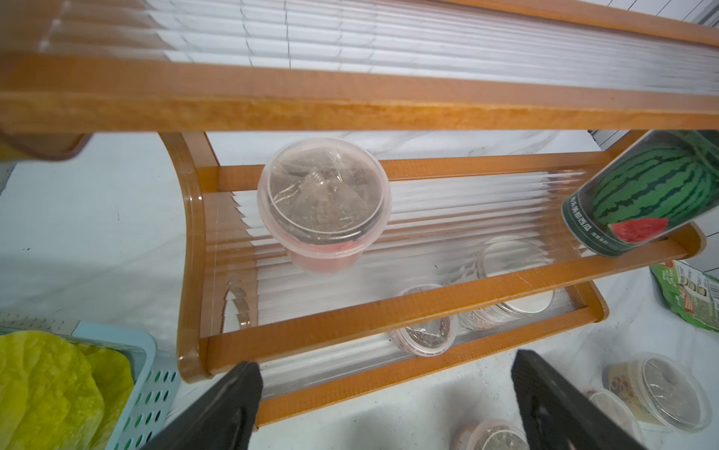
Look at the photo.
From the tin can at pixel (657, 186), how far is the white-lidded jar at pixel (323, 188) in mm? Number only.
254
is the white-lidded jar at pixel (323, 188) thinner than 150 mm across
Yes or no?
yes
